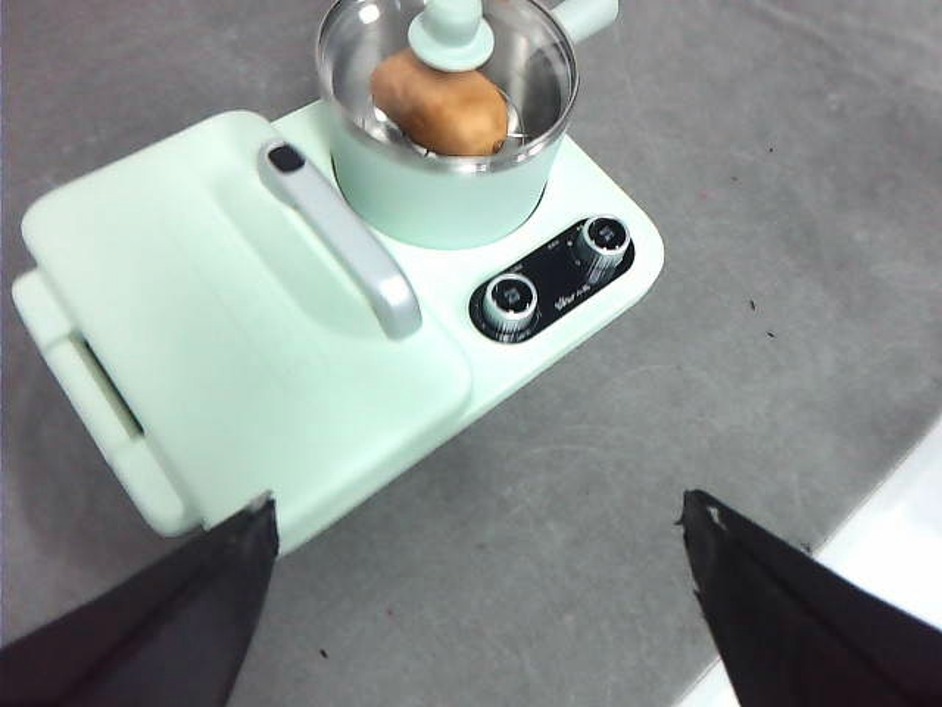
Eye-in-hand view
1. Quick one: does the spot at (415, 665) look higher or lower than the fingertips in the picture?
Lower.
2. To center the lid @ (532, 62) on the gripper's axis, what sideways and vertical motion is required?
31 mm to the right and 95 mm up.
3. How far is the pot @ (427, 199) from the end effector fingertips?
305 mm.
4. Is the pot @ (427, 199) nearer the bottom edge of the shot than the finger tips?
No.
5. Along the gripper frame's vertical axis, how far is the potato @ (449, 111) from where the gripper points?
67 mm up.
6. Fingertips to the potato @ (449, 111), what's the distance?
325 mm.
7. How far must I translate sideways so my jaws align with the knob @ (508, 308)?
16 mm to the right.
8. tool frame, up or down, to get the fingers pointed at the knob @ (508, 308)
Down.
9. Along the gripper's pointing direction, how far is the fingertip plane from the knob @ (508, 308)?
300 mm.
